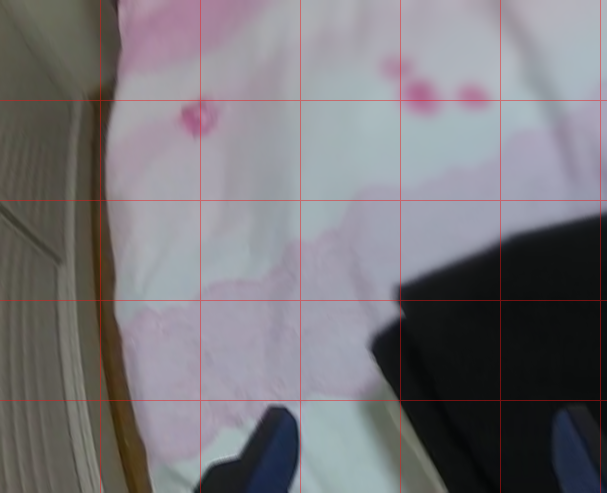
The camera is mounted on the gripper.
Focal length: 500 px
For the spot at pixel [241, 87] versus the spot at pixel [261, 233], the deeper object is the spot at pixel [241, 87].
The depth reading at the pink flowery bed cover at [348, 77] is 48.8 cm.
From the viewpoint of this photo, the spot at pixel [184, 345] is 39.1 cm away.
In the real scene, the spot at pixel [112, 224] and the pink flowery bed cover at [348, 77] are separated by 28.3 cm, point to point.
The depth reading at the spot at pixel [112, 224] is 50.3 cm.
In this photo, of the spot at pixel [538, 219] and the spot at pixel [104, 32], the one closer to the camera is the spot at pixel [538, 219].
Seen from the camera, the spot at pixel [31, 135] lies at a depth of 143.9 cm.
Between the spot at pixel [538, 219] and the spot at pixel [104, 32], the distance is 190.8 cm.
